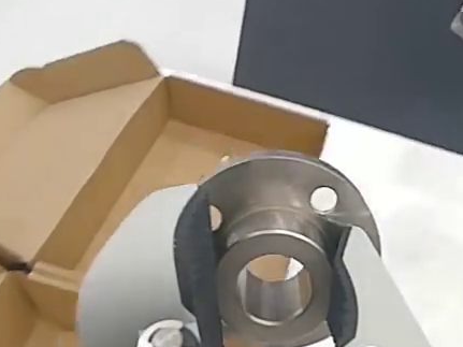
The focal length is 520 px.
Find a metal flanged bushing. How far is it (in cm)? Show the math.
Pixel: (281, 213)
Opposite edges: (281, 153), (309, 343)
Size in pixels = sqrt((309 - 281)**2 + (343 - 153)**2) = 192 px
Real size ~ 5.0 cm
Depth = focal length * real size / size in pixels = 520 * 5.0 / 192 = 13.5 cm
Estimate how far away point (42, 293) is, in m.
0.442
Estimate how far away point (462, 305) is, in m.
0.574
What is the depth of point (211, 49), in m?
2.085
